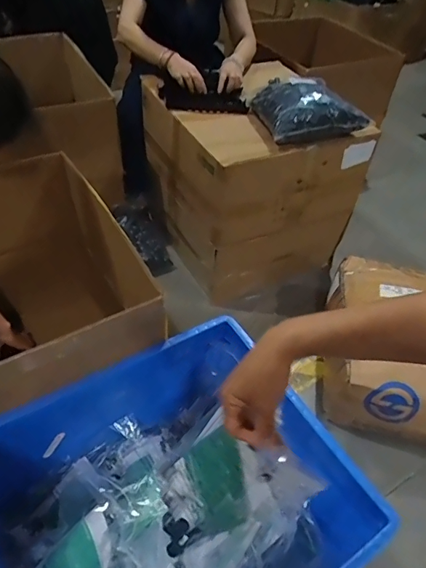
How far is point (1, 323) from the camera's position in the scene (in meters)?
1.106

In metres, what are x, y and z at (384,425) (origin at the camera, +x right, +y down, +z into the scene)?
(0.443, 0.366, 1.133)

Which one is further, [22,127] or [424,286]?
[424,286]

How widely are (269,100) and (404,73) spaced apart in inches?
53.95

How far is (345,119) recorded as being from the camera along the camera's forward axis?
1166mm

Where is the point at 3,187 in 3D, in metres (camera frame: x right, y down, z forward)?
(-0.501, -0.230, 1.047)

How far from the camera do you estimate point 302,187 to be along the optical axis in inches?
48.68

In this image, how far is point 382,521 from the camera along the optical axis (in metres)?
0.707

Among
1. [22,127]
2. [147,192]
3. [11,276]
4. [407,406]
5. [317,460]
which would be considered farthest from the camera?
[147,192]

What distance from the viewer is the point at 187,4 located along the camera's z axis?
4.885 ft

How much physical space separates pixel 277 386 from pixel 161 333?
1.490ft

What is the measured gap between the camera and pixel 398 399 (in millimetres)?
1058

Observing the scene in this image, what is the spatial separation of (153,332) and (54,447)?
0.307 metres

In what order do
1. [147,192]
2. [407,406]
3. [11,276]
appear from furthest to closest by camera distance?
1. [147,192]
2. [11,276]
3. [407,406]

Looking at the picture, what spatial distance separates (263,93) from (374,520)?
3.525ft

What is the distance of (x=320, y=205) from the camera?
1.344 metres

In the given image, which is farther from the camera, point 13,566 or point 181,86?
point 181,86

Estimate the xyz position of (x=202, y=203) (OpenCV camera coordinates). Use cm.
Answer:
(-3.0, -23.2, 126.8)

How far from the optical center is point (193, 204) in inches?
52.10

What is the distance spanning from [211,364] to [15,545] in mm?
525

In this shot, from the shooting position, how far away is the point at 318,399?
1.182 m

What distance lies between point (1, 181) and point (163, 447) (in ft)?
2.391

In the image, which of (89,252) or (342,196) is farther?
(342,196)
